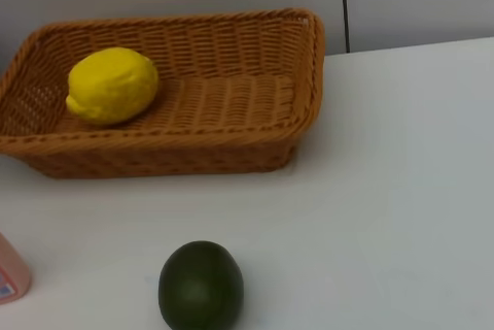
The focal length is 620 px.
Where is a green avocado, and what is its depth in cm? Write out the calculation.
Pixel: (202, 288)
Endpoints: (157, 291), (243, 291)
Span in the image = 243 - 157 = 86 px
Real span ≈ 5.7 cm
Distance from the camera = focal length · real span / span in the image = 620 · 5.7 / 86 = 41.1 cm
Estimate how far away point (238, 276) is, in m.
0.44
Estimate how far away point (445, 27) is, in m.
0.67
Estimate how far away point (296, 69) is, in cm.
63.0
